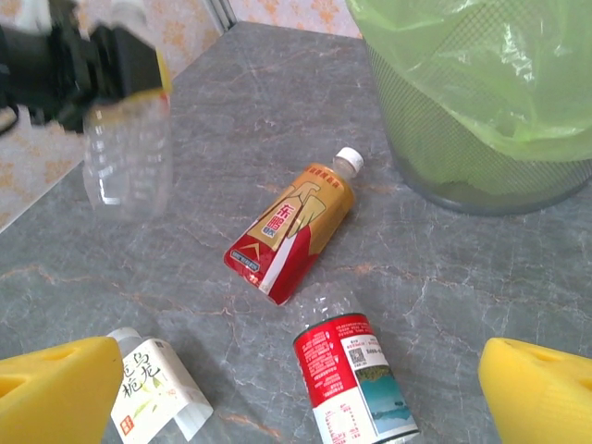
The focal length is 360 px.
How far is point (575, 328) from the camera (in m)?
0.282
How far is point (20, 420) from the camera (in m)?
0.063
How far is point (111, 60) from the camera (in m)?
0.280
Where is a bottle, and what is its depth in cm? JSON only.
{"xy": [361, 407], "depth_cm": 24.3}
